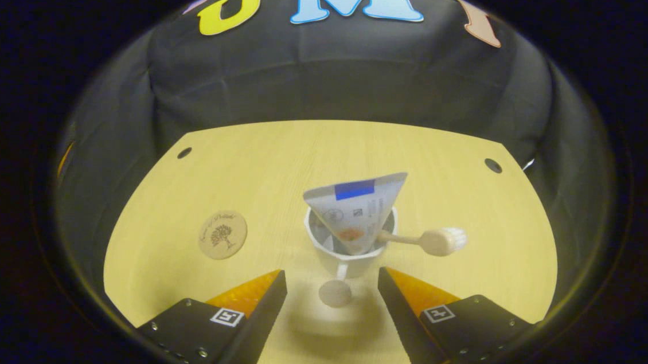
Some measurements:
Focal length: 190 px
range to the table at (467, 290)	13cm
the surface at (433, 134) depth	39cm
the table at (467, 290)–the surface at (413, 129) distance	42cm
distance the surface at (238, 79) to the surface at (230, 247)	59cm
farther of the surface at (238, 79) and the surface at (230, 247)	the surface at (238, 79)
3D dist the surface at (422, 135) to the surface at (484, 206)	24cm
